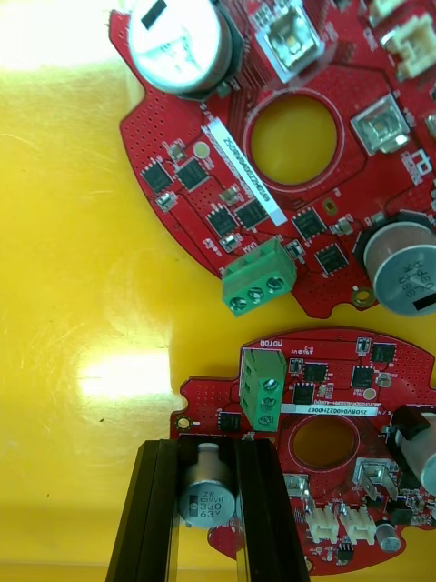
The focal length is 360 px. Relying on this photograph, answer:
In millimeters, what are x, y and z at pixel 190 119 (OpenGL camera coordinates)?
(-4, 36, -79)

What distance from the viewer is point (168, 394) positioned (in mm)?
117

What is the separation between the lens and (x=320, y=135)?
0.08 m

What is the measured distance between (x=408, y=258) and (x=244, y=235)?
0.121 feet

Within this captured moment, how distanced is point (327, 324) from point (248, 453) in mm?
41

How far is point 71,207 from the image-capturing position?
0.309 feet

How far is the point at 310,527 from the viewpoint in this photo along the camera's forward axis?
115 mm

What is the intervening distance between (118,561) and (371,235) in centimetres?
8.6

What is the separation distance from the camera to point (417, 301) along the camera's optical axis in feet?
0.23

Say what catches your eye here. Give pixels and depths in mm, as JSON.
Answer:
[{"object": "round red circuit board", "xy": [336, 408], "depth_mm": 105}]

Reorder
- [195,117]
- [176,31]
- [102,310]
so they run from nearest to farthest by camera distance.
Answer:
[176,31] < [195,117] < [102,310]

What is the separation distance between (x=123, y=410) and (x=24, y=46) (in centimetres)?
10.6

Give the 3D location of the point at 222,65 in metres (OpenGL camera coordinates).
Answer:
(0.002, 0.039, -0.064)

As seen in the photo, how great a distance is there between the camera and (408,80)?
0.07 meters

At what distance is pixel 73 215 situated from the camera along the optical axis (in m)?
0.10

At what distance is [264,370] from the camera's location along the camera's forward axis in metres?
0.09

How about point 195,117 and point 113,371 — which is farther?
point 113,371

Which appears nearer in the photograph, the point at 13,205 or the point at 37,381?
the point at 13,205
